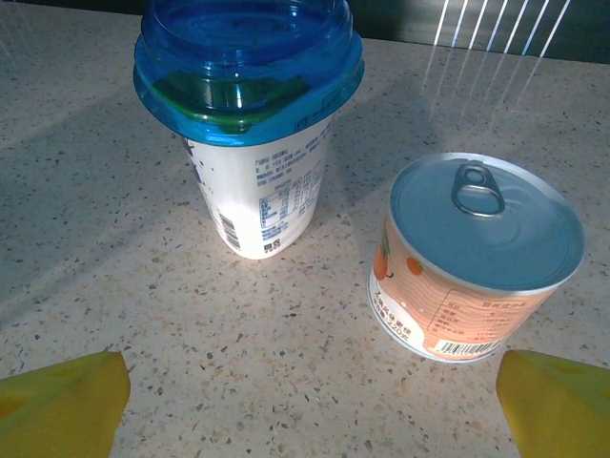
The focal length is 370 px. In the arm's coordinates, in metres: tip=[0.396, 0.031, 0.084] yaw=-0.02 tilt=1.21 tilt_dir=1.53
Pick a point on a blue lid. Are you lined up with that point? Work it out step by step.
Blue lid: at (479, 218)
Where the gripper would land if lowered vertically: (302, 447)
Error right in the picture ≈ 0.068 m
Error up in the picture ≈ 0.067 m
Picture right, in the arm's axes = (cos(yaw), sin(yaw)) = (cos(-0.02), sin(-0.02)) = (1.000, -0.020)
Picture up, in the arm's axes = (-sin(yaw), cos(yaw)) = (0.020, 1.000)
Move = error right × picture right + error up × picture up = 0.068 × (1.000, -0.020) + 0.067 × (0.020, 1.000) = (0.069, 0.066) m
Goal = tip + move = (0.396, 0.031) + (0.069, 0.066) = (0.465, 0.097) m
Distance to move = √(0.069² + 0.066²) = 0.095 m
Lined up (within 0.02 m)? 0.095 ≥ 0.02, so no
